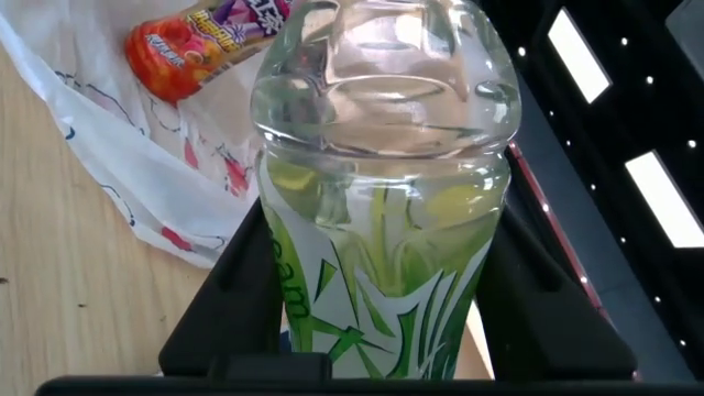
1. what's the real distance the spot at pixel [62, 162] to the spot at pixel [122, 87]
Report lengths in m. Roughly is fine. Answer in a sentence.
The distance from the spot at pixel [62, 162] to the spot at pixel [122, 87] is 0.10 m.
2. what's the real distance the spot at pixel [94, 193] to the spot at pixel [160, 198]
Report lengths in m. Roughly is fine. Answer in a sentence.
The distance from the spot at pixel [94, 193] to the spot at pixel [160, 198] is 0.04 m.
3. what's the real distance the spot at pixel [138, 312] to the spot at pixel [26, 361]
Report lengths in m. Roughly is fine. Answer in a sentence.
The distance from the spot at pixel [138, 312] to the spot at pixel [26, 361] is 0.06 m.
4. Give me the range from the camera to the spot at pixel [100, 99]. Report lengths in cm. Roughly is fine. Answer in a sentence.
In this image, the depth of the spot at pixel [100, 99] is roughly 25 cm.
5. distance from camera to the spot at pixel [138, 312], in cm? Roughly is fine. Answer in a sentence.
The z-distance from the camera to the spot at pixel [138, 312] is 21 cm.
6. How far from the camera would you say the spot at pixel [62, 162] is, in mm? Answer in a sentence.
The spot at pixel [62, 162] is at a depth of 208 mm.
